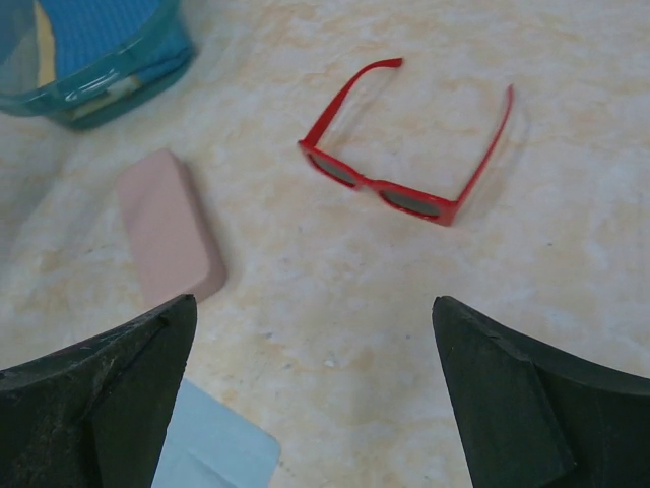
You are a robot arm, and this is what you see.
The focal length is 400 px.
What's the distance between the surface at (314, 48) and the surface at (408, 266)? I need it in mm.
Approximately 277 millimetres.
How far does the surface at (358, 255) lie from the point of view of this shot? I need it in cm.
About 33.4 centimetres from the camera.
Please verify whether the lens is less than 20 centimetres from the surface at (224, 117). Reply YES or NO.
NO.
